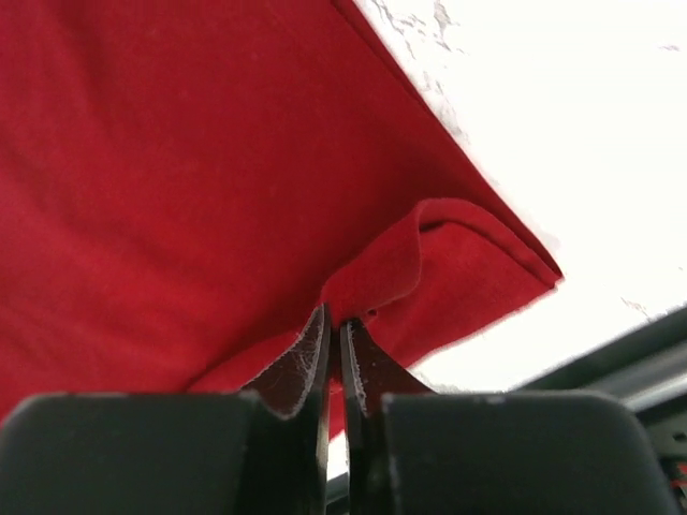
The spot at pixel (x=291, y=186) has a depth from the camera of 20.5cm.
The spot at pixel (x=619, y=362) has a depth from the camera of 21.7cm.
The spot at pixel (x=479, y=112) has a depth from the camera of 17.4cm.
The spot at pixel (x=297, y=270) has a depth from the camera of 22.6cm.
